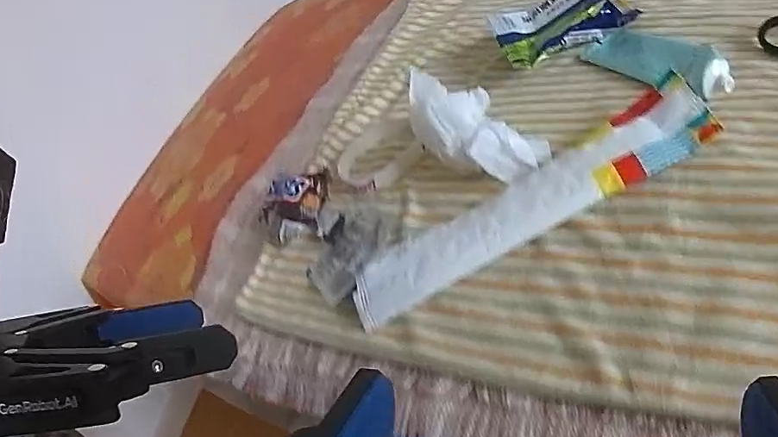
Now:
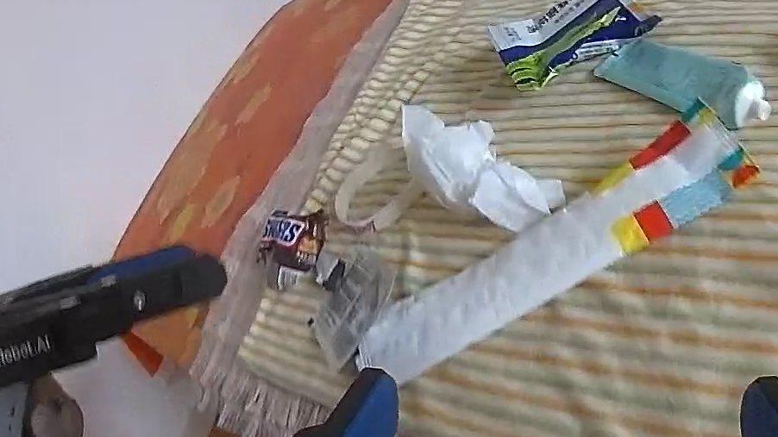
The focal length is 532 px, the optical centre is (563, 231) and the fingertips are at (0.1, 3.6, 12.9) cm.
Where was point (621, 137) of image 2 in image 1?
[603, 107]
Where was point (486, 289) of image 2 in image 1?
[478, 227]
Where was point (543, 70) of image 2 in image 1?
[535, 53]
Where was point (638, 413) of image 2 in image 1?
[614, 330]
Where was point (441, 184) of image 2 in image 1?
[442, 136]
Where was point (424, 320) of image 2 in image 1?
[421, 256]
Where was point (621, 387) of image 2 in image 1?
[598, 308]
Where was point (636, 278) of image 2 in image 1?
[613, 219]
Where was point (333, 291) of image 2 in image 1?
[332, 243]
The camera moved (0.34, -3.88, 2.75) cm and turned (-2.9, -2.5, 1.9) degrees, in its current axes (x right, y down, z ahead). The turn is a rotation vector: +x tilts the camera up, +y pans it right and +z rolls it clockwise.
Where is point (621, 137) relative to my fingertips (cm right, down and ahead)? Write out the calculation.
In image 1: (603, 107)
Lens distortion: small
Without the rotation = (603, 107) rotated by (2.9, 2.5, -1.9) degrees = (622, 76)
Parallax in y = 76 − 137 = -61 px
Pixels from centre = 76 − 231 = -155 px
Depth = (focal length × move down − pixels from centre × move ahead) / parallax = (532 × (-3.88) − (-155) × 2.75) / (-61) = (-2064.16 − (-426.25)) / (-61) = -1637.91 / (-61) = 26.9 cm
Right of the camera = (x − centre x) × depth / focal length = (621 − 563) × 26.9 / 532 = 2.9 cm
Down from the camera = (y − centre y) × depth / focal length = (137 − 231) × 26.9 / 532 = -4.8 cm
Offset = (right, down, depth) − fingertips = (2.9, -4.8, 26.9) − (0.1, 3.6, 12.9) = (2.8, -8.4, 14.0) cm
Between the fingers? no
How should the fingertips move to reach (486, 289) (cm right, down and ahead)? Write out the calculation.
In image 1: (478, 227)
Lens distortion: small
Without the rotation = (478, 227) rotated by (2.9, 2.5, -1.9) degrees = (501, 203)
Parallax in y = 203 − 289 = -86 px
Pixels from centre = 203 − 231 = -28 px
Depth = (focal length × move down − pixels from centre × move ahead) / parallax = (532 × (-3.88) − (-28) × 2.75) / (-86) = (-2064.16 − (-77)) / (-86) = -1987.16 / (-86) = 23.1 cm
Right of the camera = (x − centre x) × depth / focal length = (486 − 563) × 23.1 / 532 = -3.3 cm
Down from the camera = (y − centre y) × depth / focal length = (289 − 231) × 23.1 / 532 = 2.5 cm
Offset = (right, down, depth) − fingertips = (-3.3, 2.5, 23.1) − (0.1, 3.6, 12.9) = (-3.4, -1.1, 10.2) cm
Between the fingers? no
